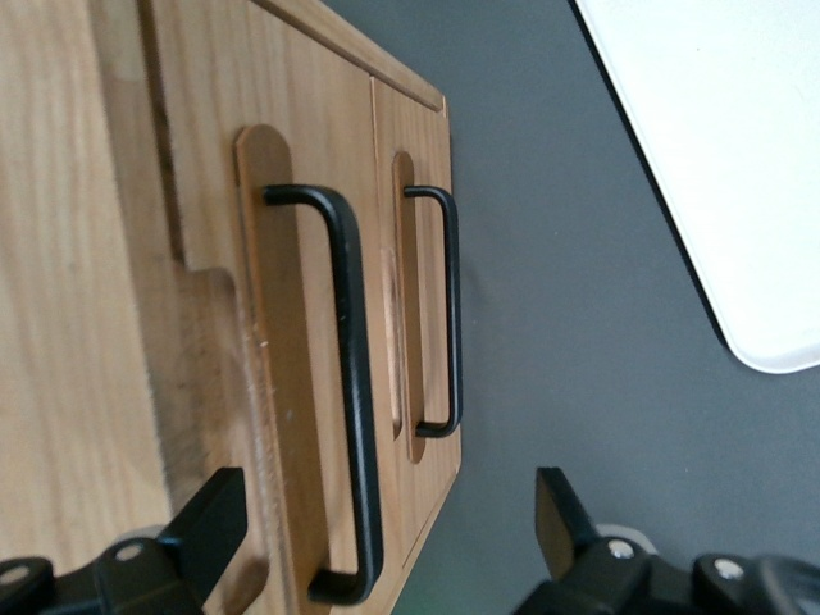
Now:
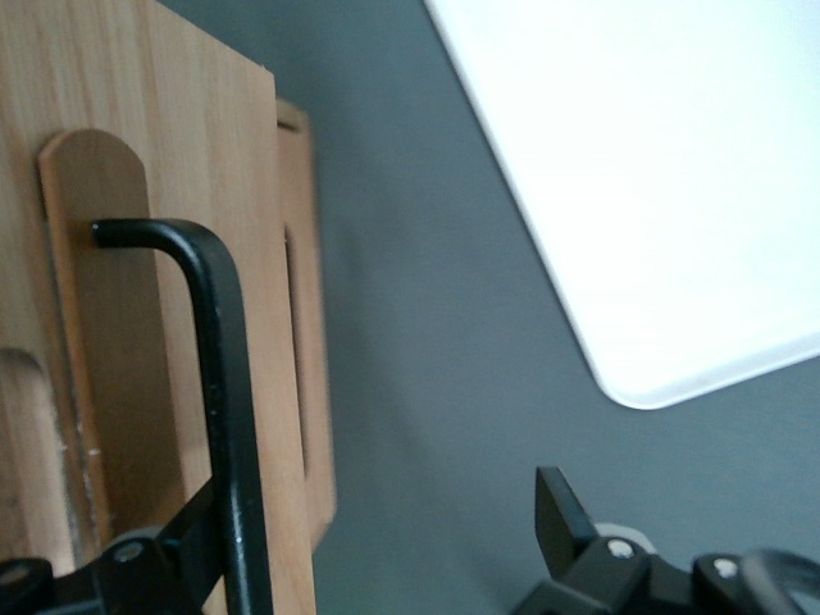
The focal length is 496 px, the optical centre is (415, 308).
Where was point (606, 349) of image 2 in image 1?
[736, 314]
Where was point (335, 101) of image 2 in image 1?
[471, 84]
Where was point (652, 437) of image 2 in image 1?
[782, 402]
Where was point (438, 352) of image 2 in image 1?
[565, 318]
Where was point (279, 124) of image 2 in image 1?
[426, 107]
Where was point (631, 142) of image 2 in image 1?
[772, 110]
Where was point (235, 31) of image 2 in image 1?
[379, 23]
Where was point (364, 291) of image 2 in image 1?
[495, 260]
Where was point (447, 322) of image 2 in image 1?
[575, 288]
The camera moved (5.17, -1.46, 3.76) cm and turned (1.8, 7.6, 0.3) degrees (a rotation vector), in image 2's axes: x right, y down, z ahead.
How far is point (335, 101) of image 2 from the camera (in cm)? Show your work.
Same point in image 1: (471, 84)
Lens distortion: small
Corrected for the turn = (471, 84) rotated by (-1.8, -7.6, -0.3) degrees = (404, 104)
Parallax in x = 404 - 335 = 69 px
Pixels from centre = 404 - 415 = -11 px
Depth = (focal length * move right - pixels from centre * move ahead) / parallax = (496 * 5.17 - (-11) * 3.76) / 69 = (2564.32 - (-41.36)) / 69 = 2605.68 / 69 = 37.8 cm
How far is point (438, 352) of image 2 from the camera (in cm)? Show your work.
Same point in image 1: (565, 318)
Lens distortion: small
Corrected for the turn = (565, 318) rotated by (-1.8, -7.6, -0.3) degrees = (496, 332)
Parallax in x = 496 - 438 = 58 px
Pixels from centre = 496 - 415 = 81 px
Depth = (focal length * move right - pixels from centre * move ahead) / parallax = (496 * 5.17 - 81 * 3.76) / 58 = (2564.32 - 304.56) / 58 = 2259.76 / 58 = 39.0 cm
